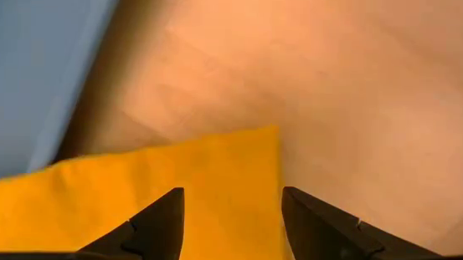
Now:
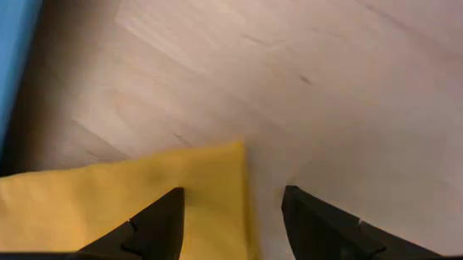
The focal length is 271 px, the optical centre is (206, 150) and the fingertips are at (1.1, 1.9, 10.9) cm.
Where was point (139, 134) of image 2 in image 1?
[181, 121]
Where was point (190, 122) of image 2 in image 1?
[227, 110]
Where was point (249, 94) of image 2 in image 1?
[276, 85]
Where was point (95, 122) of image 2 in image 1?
[141, 112]
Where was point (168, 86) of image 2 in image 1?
[207, 80]
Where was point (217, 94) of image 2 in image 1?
[249, 86]
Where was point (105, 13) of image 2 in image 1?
[157, 22]
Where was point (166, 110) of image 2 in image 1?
[205, 100]
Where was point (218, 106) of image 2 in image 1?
[251, 96]
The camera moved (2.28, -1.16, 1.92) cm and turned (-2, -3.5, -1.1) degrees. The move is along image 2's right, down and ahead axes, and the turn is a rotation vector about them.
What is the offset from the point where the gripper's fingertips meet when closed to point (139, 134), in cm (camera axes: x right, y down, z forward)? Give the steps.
Same point in image 1: (181, 121)
Lens distortion: small
Without the rotation = (181, 121) rotated by (2, 3.5, 1.1) degrees = (198, 111)
Parallax in x = 198 − 139 = 59 px
Pixels from centre = 198 − 206 = -8 px
Depth = (focal length × move right − pixels from centre × move ahead) / parallax = (271 × 2.28 − (-8) × 1.92) / 59 = (617.88 − (-15.36)) / 59 = 633.24 / 59 = 10.7 cm
Right of the camera = (x − centre x) × depth / focal length = (139 − 206) × 10.7 / 271 = -2.6 cm
Down from the camera = (y − centre y) × depth / focal length = (134 − 150) × 10.7 / 271 = -0.6 cm
Offset = (right, down, depth) − fingertips = (-2.6, -0.6, 10.7) − (1.1, 1.9, 10.9) = (-3.7, -2.5, -0.2) cm
Between the fingers? no
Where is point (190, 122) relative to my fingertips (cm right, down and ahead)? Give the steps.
Same point in image 1: (227, 110)
Lens distortion: small
Without the rotation = (227, 110) rotated by (2, 3.5, 1.1) degrees = (245, 101)
Parallax in x = 245 − 190 = 55 px
Pixels from centre = 245 − 206 = 39 px
Depth = (focal length × move right − pixels from centre × move ahead) / parallax = (271 × 2.28 − 39 × 1.92) / 55 = (617.88 − 74.88) / 55 = 543 / 55 = 9.9 cm
Right of the camera = (x − centre x) × depth / focal length = (190 − 206) × 9.9 / 271 = -0.6 cm
Down from the camera = (y − centre y) × depth / focal length = (122 − 150) × 9.9 / 271 = -1.0 cm
Offset = (right, down, depth) − fingertips = (-0.6, -1.0, 9.9) − (1.1, 1.9, 10.9) = (-1.7, -2.9, -1.0) cm
Between the fingers? no
